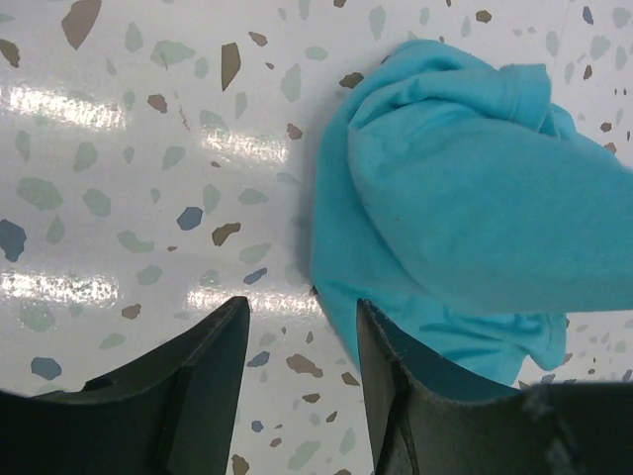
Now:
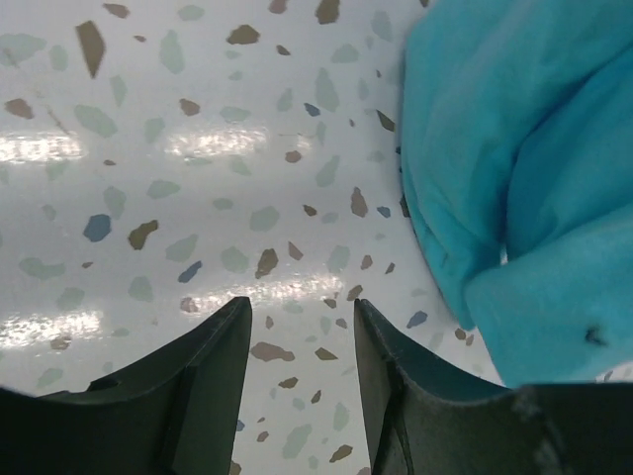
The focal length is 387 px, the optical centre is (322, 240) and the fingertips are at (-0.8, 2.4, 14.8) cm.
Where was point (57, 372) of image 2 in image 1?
[120, 338]
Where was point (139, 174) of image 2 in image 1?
[237, 180]
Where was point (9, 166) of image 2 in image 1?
[135, 149]
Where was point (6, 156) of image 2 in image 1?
[135, 141]
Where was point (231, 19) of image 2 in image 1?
[348, 65]
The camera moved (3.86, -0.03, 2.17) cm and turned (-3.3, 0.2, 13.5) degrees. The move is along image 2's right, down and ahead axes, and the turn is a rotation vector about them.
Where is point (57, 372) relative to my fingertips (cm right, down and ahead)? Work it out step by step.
Same point in image 1: (120, 338)
Lens distortion: small
With the camera's turn undone = (120, 338) rotated by (3.3, -0.2, -13.5) degrees = (147, 359)
Shift in x = 147 - 57 = 90 px
Pixels from centre = 147 - 322 = -175 px
Depth = (focal length × move right - pixels from centre × move ahead) / shift = (387 × 3.86 - (-175) × 2.17) / 90 = (1493.82 - (-379.75)) / 90 = 1873.57 / 90 = 20.8 cm
Right of the camera ≈ -14.5 cm
Down from the camera ≈ 7.2 cm
From the fingertips = (right, down, depth) - fingertips = (-14.5, 7.2, 20.8) - (-0.8, 2.4, 14.8) = (-13.7, 4.8, 6.0) cm
Between the fingers? no
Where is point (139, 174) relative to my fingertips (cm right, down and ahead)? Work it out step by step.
Same point in image 1: (237, 180)
Lens distortion: small
With the camera's turn undone = (237, 180) rotated by (3.3, -0.2, -13.5) degrees = (220, 179)
Shift in x = 220 - 139 = 81 px
Pixels from centre = 220 - 322 = -102 px
Depth = (focal length × move right - pixels from centre × move ahead) / shift = (387 × 3.86 - (-102) × 2.17) / 81 = (1493.82 - (-221.34)) / 81 = 1715.16 / 81 = 21.2 cm
Right of the camera = (x - centre x) × depth / focal length = (139 - 322) × 21.2 / 387 = -10.0 cm
Down from the camera = (y - centre y) × depth / focal length = (174 - 240) × 21.2 / 387 = -3.6 cm
From the fingertips = (right, down, depth) - fingertips = (-10.0, -3.6, 21.2) - (-0.8, 2.4, 14.8) = (-9.2, -6.0, 6.4) cm
Between the fingers? no
